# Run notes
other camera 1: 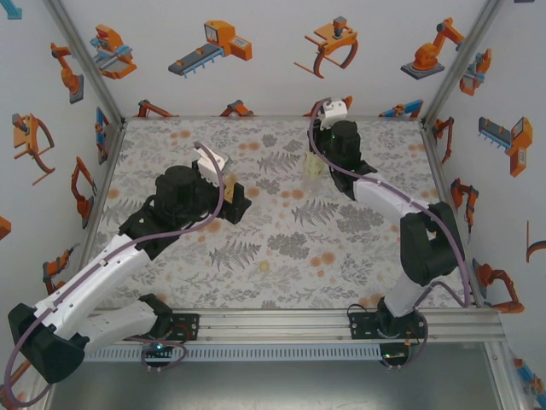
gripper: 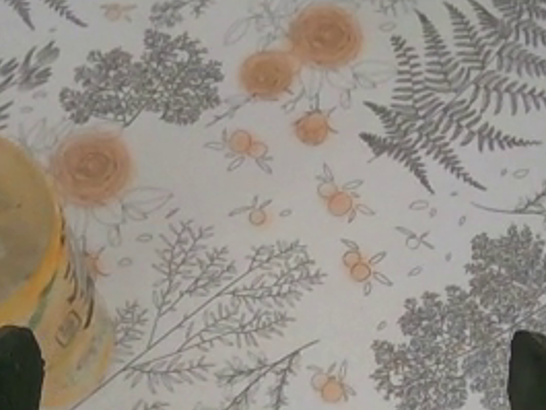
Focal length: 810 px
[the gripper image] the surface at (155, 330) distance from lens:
38.5 centimeters
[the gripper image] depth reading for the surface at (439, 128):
43.7 centimeters
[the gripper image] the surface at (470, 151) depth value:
43.3 centimeters
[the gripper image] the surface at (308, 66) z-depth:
44.3 centimeters
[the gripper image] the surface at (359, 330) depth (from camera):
39.4 centimeters
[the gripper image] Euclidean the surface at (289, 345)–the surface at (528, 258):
13.2 centimeters
